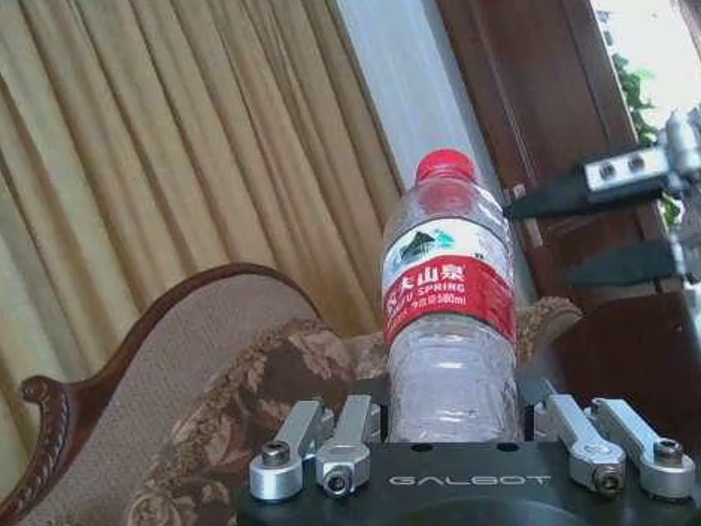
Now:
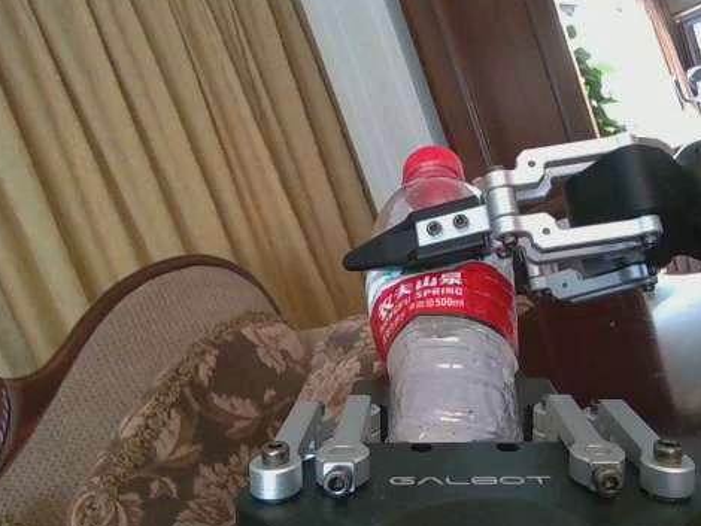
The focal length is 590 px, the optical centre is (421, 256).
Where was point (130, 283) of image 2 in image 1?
[179, 292]
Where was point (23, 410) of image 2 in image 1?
[80, 414]
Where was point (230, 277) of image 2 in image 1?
[275, 285]
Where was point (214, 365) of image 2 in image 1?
[262, 372]
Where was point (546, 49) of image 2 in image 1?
[585, 55]
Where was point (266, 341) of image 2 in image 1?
[312, 349]
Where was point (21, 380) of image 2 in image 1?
[79, 385]
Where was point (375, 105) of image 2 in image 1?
[414, 114]
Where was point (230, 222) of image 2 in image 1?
[272, 232]
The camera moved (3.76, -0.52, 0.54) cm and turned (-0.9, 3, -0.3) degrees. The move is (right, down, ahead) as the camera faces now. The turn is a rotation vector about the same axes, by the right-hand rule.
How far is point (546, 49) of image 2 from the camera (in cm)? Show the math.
In image 1: (585, 55)
Lens distortion: small
Corrected for the turn = (585, 55) rotated by (0.9, -3, 0.3) degrees = (554, 48)
Shift in x = 554 - 546 = 8 px, too small to triangulate
Estimated depth ≈ 251.7 cm
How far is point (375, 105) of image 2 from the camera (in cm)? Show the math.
In image 1: (414, 114)
Lens distortion: small
Corrected for the turn = (414, 114) rotated by (0.9, -3, 0.3) degrees = (384, 104)
Shift in x = 384 - 375 = 9 px, too small to triangulate
Estimated depth ≈ 236.8 cm
